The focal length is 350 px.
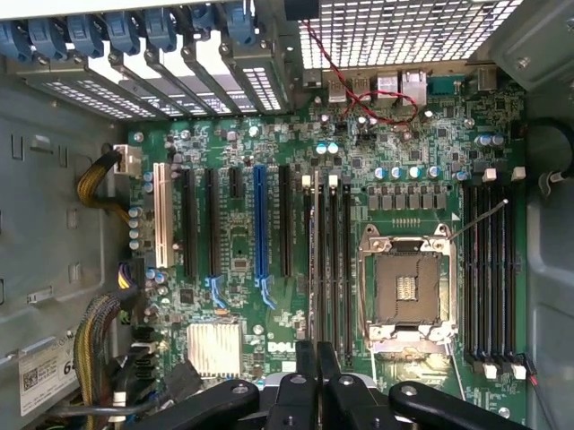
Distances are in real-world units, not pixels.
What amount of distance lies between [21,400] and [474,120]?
0.362 meters

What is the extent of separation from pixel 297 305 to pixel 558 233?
0.196 m

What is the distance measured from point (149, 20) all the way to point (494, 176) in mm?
243

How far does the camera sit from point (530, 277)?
0.270 metres

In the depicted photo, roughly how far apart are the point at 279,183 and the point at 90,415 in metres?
0.207

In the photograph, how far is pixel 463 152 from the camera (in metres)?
0.276

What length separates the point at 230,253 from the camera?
29.8 cm

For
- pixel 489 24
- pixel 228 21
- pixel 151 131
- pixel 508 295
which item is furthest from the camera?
pixel 151 131

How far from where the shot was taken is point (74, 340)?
0.223 meters

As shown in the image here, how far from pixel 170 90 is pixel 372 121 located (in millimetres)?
149

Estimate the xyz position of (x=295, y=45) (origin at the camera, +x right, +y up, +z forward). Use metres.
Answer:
(0.006, 0.105, 0.212)

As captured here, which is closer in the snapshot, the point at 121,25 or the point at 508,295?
the point at 121,25

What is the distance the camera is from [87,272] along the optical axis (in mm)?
262

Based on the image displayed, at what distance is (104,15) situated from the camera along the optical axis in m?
0.171

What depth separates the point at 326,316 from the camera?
28.8cm

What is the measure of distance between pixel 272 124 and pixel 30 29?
0.166 m

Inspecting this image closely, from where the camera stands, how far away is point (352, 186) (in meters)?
0.285

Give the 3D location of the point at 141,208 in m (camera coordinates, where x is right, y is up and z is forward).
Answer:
(-0.125, 0.009, 0.302)

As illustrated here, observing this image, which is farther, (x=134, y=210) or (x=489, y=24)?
(x=134, y=210)

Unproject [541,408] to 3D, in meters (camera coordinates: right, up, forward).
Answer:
(0.190, -0.141, 0.260)

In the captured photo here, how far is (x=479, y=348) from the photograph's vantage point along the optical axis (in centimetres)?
27.5

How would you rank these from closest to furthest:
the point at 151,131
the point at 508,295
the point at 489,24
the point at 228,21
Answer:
1. the point at 228,21
2. the point at 489,24
3. the point at 508,295
4. the point at 151,131

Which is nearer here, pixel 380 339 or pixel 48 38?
pixel 48 38
